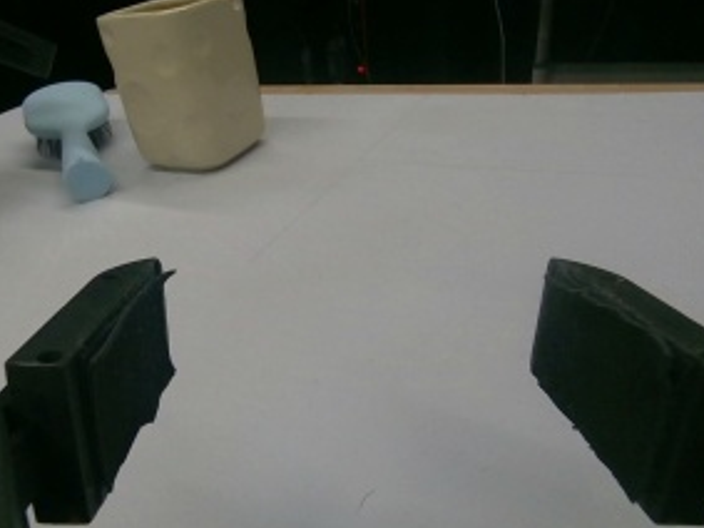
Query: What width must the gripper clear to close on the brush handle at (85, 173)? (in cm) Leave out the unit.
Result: 2.7
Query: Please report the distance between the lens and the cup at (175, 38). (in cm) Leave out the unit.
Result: 33.3
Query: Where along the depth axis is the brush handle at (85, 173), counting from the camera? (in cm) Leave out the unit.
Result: 36.6
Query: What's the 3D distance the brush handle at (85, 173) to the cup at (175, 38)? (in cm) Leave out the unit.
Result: 10.8
